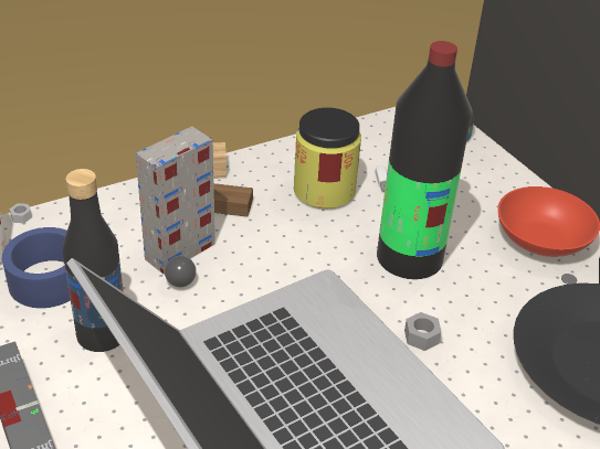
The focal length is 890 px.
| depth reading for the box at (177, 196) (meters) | 1.08 |
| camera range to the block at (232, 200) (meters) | 1.22 |
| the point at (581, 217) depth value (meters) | 1.23 |
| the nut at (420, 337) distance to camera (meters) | 1.05 |
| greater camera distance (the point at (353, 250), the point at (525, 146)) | point at (525, 146) |
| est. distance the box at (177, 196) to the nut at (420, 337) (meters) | 0.34 |
